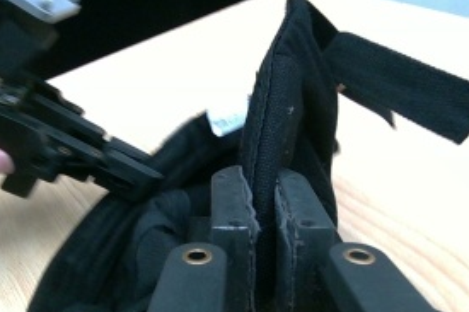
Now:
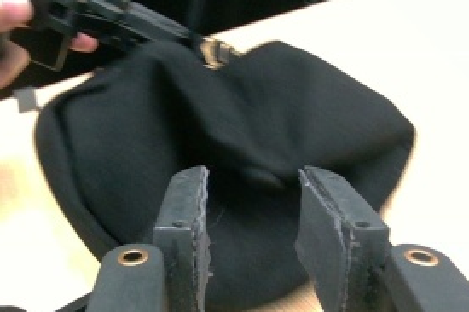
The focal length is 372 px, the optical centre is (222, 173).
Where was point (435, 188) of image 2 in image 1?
[352, 149]
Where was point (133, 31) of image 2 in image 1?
moved
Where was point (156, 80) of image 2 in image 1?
moved
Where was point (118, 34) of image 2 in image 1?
moved
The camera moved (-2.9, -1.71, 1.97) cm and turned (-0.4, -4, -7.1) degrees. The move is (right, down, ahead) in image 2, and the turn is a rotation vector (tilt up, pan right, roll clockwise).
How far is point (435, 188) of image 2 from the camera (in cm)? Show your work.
Same point in image 1: (352, 149)
Lens distortion: small
With the camera's turn undone = (352, 149) rotated by (0.4, 4, 7.1) degrees = (384, 164)
Shift in x = 384 - 435 = -51 px
Pixels from centre = 384 - 222 = 162 px
Depth = (focal length · move right - pixels from centre · move ahead) / shift = (372 · (-2.9) - 162 · 1.97) / (-51) = (-1078.8 - 319.14) / (-51) = -1397.94 / (-51) = 27.4 cm
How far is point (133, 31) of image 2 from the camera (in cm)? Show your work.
Same point in image 1: it moved, so can't triangulate
Depth ≈ 22.2 cm
